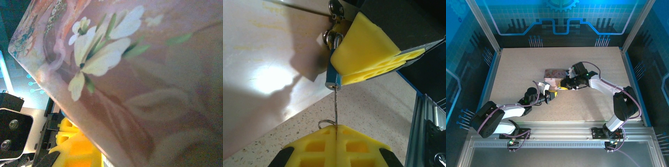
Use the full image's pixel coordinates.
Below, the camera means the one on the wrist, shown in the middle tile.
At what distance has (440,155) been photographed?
336 millimetres

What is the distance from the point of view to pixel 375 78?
1.503ft

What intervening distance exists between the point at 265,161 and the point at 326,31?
0.164 meters

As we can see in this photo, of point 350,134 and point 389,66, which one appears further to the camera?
point 389,66

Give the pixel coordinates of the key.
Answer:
(335,102)

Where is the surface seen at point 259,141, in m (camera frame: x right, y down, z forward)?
(-0.095, 0.073, 0.170)

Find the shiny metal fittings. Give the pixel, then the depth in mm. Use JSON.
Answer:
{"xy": [334, 10], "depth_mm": 96}

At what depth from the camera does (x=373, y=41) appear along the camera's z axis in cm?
8.2

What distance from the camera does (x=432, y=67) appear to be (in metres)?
0.587

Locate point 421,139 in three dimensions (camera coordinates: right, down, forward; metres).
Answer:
(0.240, 0.155, 0.370)

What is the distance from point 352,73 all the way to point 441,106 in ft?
2.336

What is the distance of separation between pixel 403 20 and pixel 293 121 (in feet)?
0.633

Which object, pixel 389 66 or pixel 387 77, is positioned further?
pixel 387 77

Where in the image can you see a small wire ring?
[324, 122]

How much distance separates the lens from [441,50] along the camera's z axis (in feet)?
1.801

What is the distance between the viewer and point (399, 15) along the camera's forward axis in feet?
0.273

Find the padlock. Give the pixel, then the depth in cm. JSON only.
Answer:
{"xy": [333, 75], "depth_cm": 9.2}

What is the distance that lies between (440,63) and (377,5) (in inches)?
25.13

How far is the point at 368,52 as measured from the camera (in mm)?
83

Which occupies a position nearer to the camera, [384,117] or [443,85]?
[384,117]

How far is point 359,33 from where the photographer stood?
8.4cm
